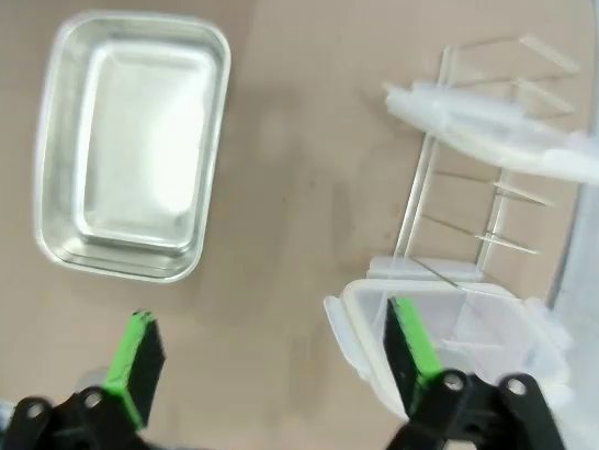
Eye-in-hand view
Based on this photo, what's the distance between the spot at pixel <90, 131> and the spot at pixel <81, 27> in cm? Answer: 8.8
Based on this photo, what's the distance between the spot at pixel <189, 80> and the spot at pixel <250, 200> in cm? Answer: 11.0
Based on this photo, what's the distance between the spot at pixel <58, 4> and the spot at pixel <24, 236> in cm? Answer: 21.0
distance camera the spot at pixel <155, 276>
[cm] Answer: 32.1
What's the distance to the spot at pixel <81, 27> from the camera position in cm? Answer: 26.0
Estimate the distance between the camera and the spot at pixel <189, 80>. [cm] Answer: 29.8
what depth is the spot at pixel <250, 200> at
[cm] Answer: 32.6
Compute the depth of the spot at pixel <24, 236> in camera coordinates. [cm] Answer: 30.3
